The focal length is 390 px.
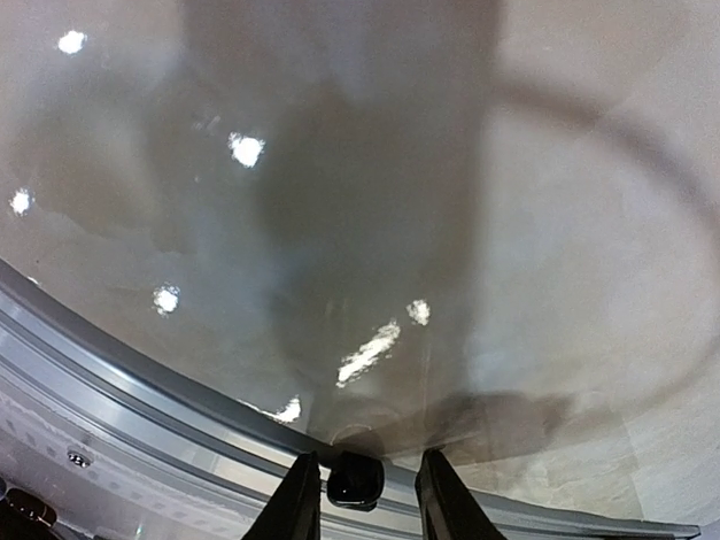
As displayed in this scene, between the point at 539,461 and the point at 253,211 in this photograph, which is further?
the point at 539,461

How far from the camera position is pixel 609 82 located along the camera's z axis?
0.037m

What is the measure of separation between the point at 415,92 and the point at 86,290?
6.8 cm

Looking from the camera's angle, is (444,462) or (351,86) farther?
(444,462)

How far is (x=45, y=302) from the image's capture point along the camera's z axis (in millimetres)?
67

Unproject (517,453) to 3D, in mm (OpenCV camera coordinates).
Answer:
(42, 49, 91)

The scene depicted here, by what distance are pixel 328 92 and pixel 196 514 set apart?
0.597 feet

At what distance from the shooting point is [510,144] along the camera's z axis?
0.044 m

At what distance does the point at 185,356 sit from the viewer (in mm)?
72

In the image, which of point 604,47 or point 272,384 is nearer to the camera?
point 604,47

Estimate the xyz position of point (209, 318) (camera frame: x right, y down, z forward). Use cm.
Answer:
(-2.6, 0.9, 6.5)

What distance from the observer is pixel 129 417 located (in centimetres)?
9.2

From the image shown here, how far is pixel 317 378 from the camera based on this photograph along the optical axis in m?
0.073

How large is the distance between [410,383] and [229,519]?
13.4cm

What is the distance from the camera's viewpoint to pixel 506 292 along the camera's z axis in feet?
0.190

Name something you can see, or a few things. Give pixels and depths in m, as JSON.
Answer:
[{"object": "black earbud", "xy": [354, 483], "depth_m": 0.090}]

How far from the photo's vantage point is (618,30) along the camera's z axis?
3.3 cm

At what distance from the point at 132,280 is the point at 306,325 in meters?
0.032
